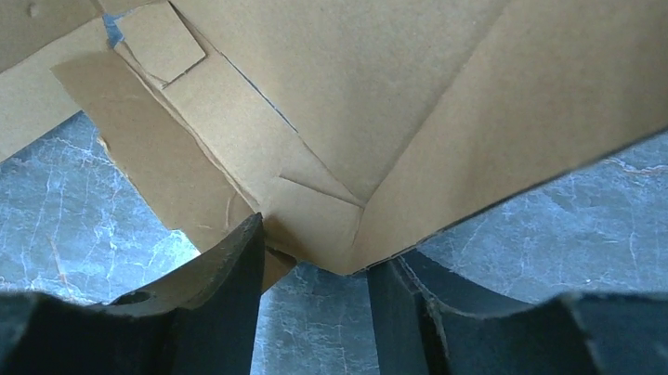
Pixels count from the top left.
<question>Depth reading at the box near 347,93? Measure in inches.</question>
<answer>4.1 inches</answer>
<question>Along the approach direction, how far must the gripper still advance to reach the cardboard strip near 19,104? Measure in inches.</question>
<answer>1.8 inches</answer>
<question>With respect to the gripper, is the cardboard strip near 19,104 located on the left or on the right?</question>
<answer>Left</answer>
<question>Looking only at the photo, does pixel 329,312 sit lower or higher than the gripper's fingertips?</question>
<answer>Lower</answer>
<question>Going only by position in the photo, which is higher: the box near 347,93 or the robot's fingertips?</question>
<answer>The box near 347,93</answer>
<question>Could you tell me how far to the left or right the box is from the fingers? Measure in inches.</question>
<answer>Right: 0.4 inches</answer>
